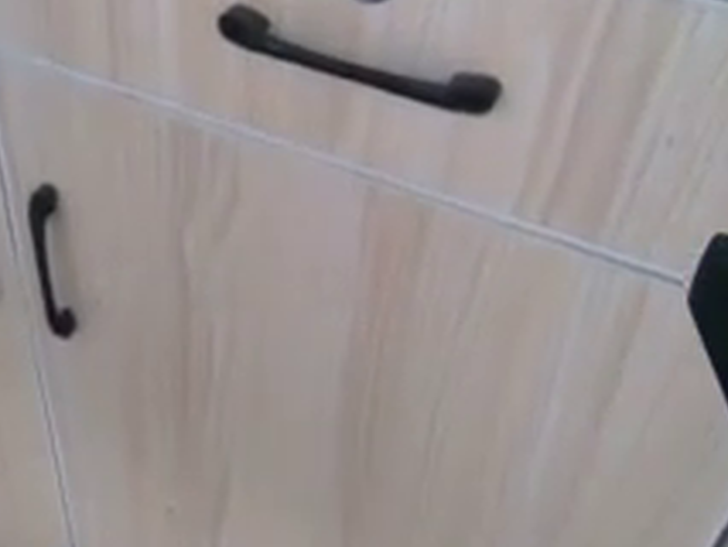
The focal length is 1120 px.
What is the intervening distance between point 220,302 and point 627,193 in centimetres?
22.4

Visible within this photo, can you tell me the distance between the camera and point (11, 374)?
719 mm

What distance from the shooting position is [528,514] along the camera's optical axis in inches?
22.55

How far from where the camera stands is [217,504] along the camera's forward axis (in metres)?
0.702

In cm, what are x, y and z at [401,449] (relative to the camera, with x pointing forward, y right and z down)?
(58.4, 1.7, 9.2)

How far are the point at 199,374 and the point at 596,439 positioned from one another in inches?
8.60

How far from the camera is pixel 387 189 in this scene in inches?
18.51

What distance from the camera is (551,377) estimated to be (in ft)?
1.648

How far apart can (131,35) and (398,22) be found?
0.125 meters

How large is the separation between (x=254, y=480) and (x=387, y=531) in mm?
86

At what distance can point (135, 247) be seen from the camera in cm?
56.8

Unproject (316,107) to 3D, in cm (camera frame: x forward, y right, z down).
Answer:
(45.6, -2.1, -6.6)

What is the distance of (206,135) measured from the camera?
49.3cm

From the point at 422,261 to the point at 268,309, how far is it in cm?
9.9

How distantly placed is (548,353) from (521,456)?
0.243ft

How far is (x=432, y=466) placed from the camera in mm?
581

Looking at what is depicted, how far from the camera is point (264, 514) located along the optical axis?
685 mm

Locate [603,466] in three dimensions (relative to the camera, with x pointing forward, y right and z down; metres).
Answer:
(0.528, 0.106, 0.089)
